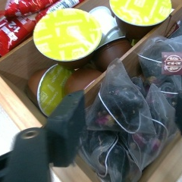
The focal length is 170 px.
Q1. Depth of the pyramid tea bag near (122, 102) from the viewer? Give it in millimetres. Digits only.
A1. 115

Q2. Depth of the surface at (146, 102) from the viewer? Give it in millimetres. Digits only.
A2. 116

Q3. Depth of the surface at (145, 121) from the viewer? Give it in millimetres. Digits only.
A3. 111

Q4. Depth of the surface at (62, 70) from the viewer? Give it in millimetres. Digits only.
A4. 161

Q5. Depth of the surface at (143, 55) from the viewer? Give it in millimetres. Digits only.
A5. 137

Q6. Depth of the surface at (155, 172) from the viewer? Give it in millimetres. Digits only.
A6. 89

